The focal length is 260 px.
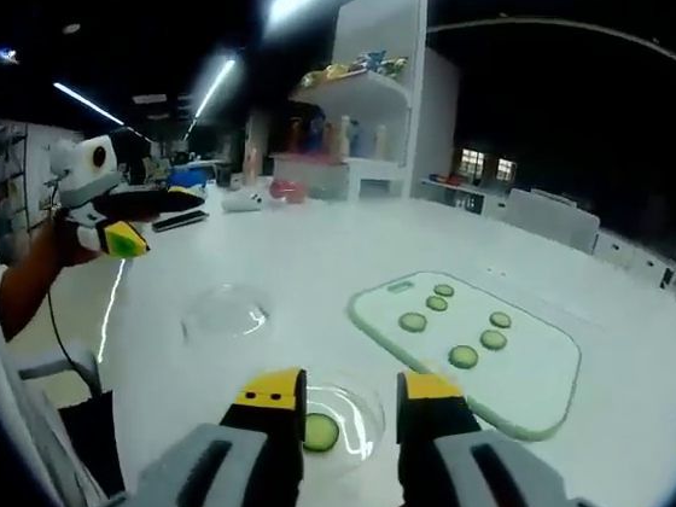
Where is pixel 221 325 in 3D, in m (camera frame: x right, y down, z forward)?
(-0.131, 0.080, 0.257)

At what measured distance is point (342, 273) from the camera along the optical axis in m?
0.40

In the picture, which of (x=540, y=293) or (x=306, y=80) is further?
(x=306, y=80)

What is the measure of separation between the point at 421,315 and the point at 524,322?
0.500 feet

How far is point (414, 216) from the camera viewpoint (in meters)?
0.82

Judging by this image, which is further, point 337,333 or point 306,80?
point 306,80

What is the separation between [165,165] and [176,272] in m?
6.50

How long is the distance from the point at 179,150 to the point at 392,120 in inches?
242.80

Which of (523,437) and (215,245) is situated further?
(215,245)

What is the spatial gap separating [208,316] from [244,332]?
5.6 cm

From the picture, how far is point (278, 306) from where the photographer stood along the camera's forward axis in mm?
305

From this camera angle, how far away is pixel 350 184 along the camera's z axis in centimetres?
95.4

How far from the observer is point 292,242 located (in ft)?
1.69

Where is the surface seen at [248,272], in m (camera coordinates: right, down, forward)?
(-0.140, 0.029, 0.379)

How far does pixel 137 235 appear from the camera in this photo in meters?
0.15

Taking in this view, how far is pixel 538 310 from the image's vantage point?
0.30 m

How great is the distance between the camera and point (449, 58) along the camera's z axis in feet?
8.56

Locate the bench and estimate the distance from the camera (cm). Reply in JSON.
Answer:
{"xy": [256, 260], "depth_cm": 42.1}
